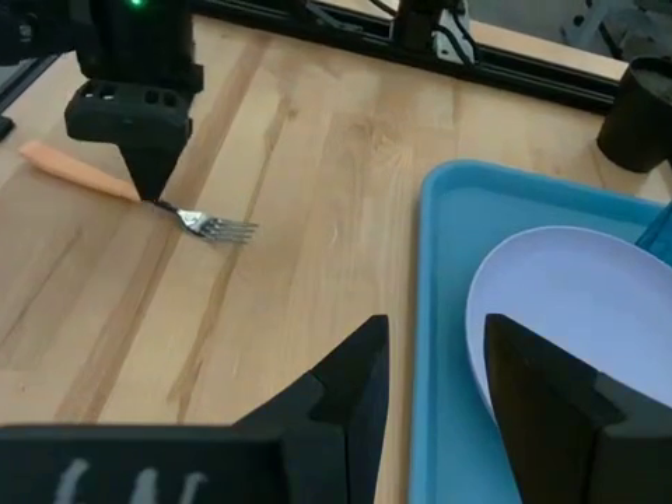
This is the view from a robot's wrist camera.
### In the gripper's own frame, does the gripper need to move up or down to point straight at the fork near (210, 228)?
down

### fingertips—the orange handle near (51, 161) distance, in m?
about 0.388 m

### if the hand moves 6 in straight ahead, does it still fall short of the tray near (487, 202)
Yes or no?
yes

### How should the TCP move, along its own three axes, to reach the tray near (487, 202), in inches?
right: 3.3 in, down: 2.2 in, forward: 13.5 in

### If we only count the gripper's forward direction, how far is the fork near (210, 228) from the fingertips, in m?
about 0.248 m

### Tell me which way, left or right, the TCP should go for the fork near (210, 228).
left

